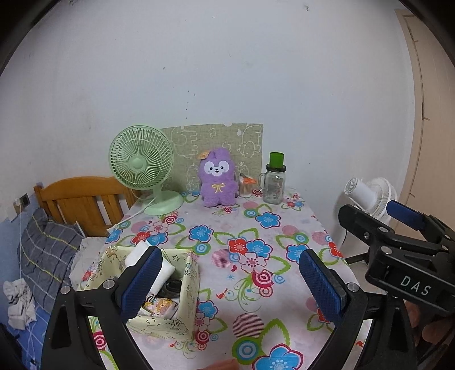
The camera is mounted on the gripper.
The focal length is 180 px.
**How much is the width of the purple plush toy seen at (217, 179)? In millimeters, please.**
130 millimeters

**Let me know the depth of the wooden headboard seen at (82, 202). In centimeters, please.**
72.8 centimeters

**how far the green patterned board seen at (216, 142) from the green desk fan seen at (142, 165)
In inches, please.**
12.6 inches

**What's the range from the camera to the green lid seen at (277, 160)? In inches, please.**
22.9 inches

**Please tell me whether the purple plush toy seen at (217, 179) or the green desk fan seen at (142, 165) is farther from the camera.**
the purple plush toy

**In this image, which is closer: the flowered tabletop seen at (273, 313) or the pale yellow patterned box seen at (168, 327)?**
the pale yellow patterned box

